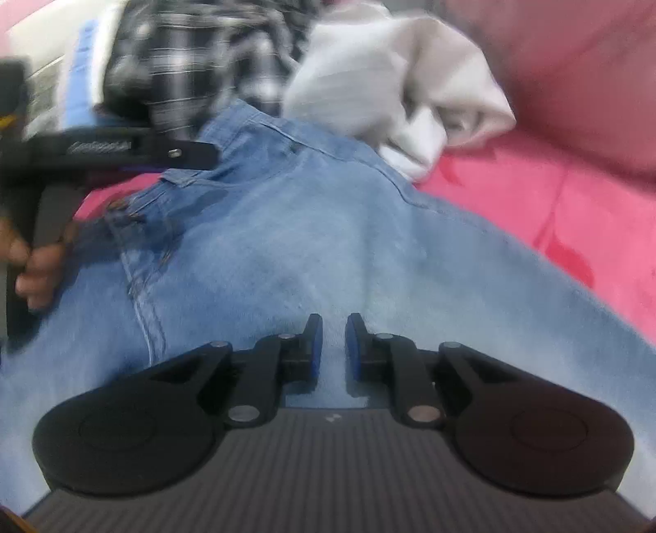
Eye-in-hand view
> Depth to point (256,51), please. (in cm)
Maybe 27.7 centimetres.
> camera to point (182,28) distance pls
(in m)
The camera is 0.240 metres from point (182,28).
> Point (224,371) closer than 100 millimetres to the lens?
yes
